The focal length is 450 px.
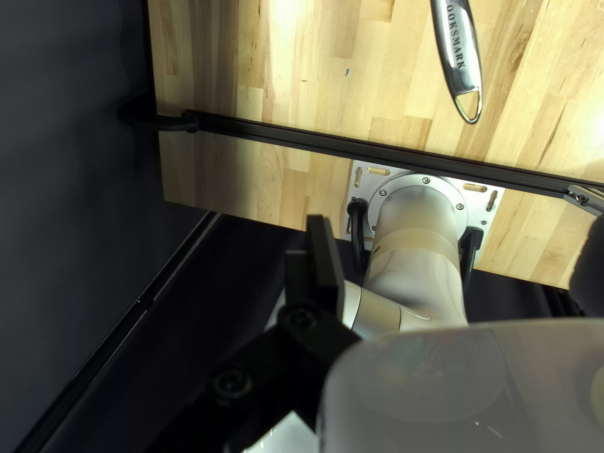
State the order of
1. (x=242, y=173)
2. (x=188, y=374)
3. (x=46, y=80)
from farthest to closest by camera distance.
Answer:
(x=188, y=374), (x=242, y=173), (x=46, y=80)

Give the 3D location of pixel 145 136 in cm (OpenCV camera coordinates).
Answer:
(-26.6, -15.2, 74.2)

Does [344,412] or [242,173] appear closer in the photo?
[344,412]

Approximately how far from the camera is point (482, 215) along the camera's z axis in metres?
0.580

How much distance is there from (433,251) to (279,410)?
0.362 metres

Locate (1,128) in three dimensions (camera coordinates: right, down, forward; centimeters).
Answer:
(-32.0, -10.5, 45.7)

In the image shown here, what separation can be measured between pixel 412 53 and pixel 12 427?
682 millimetres

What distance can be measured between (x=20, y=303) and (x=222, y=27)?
42.3 cm

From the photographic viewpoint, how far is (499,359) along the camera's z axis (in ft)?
0.242

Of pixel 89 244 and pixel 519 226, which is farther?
pixel 89 244

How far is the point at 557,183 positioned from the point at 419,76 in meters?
0.202

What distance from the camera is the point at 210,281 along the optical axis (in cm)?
94.7

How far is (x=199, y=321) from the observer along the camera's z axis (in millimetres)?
860

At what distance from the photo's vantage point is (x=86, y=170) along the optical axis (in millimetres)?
608

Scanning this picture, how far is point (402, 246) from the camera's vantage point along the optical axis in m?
0.448

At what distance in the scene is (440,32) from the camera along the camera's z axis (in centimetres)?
33.4

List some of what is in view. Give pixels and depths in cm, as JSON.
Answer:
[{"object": "black table rail", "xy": [373, 151], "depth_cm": 56.2}]

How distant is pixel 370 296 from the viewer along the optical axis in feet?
1.180
